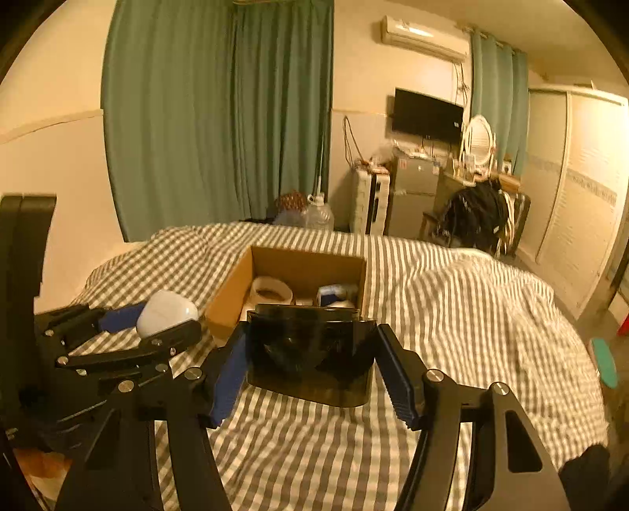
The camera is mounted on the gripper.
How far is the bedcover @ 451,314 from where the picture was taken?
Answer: 39.9 centimeters
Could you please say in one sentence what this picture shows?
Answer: A black robotic gripper reaches over a bed with a checked cover, where an open box holds a few small items.
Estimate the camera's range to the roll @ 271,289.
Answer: 47.4 centimeters
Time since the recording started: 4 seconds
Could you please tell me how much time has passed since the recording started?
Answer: 4 seconds have passed since the recording started.
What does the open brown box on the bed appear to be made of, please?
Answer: Cardboard
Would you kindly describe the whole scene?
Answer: This is a bedroom seen from above a bed, with a black two-fingered gripper in the foreground. Green curtains hang along the wall, and a dark screen is mounted below an air conditioner. A suitcase, a desk area with an oval mirror and a pale wardrobe stand in the background.
